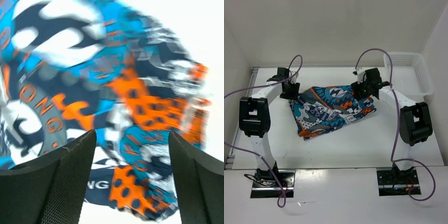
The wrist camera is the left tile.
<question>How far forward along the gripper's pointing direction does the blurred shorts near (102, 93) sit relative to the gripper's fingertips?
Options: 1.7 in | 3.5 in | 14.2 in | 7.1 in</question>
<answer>3.5 in</answer>
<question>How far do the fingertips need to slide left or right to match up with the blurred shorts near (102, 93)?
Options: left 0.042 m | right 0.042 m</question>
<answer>left 0.042 m</answer>
